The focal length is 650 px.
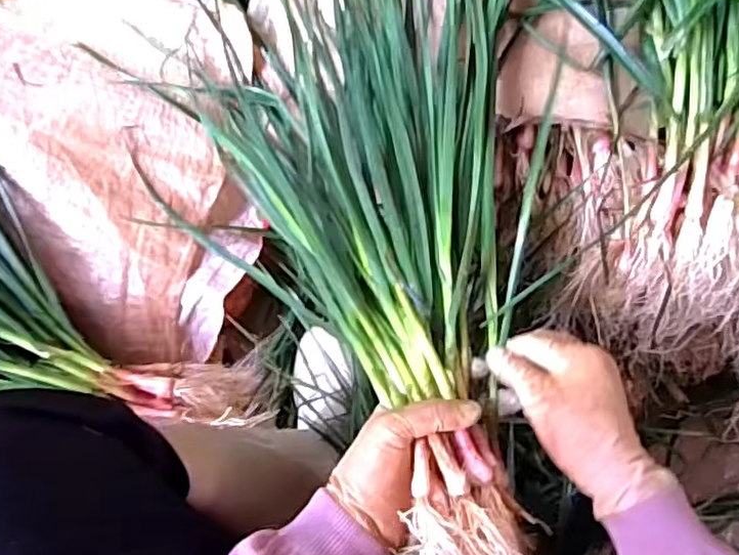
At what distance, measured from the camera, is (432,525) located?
1.188 feet

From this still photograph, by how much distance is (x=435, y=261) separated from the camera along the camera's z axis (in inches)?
18.09

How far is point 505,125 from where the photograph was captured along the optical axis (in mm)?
542

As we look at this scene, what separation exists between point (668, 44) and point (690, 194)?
0.112 metres

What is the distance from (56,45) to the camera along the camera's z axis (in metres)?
0.732

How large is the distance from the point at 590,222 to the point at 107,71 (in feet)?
1.725

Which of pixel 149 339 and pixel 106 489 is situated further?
pixel 149 339

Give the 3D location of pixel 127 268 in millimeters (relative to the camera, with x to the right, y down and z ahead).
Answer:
(-247, -6, 686)

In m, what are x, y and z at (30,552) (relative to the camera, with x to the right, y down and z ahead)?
(-0.165, 0.135, 0.321)

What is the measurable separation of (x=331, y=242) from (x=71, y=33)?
43.9 cm

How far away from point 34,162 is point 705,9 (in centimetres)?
62.5

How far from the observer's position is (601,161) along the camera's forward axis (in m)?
0.548

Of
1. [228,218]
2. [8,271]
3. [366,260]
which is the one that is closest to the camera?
[366,260]

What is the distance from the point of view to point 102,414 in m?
0.396

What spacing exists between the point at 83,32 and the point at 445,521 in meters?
0.658

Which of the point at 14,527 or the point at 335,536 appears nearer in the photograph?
the point at 14,527

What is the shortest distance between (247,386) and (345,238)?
283mm

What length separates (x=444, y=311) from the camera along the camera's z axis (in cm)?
44.8

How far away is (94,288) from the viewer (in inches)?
27.14

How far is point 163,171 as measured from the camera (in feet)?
2.310

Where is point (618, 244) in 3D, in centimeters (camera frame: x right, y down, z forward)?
(21.1, -2.6, 53.8)

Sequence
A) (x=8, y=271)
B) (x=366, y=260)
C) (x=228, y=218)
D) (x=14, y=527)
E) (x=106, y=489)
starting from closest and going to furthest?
(x=14, y=527), (x=106, y=489), (x=366, y=260), (x=8, y=271), (x=228, y=218)
